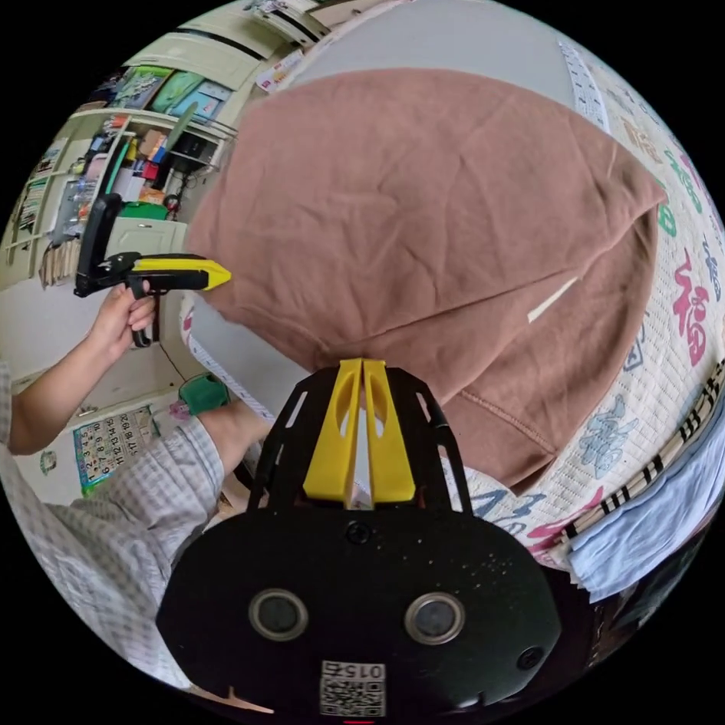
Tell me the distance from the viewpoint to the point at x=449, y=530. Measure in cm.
4.3 centimetres

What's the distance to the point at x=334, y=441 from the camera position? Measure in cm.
7.5 centimetres

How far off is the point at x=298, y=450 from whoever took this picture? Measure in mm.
71 millimetres

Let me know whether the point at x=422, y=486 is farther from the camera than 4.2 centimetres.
yes

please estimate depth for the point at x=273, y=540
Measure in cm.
4.1 centimetres

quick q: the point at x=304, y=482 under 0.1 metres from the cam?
yes

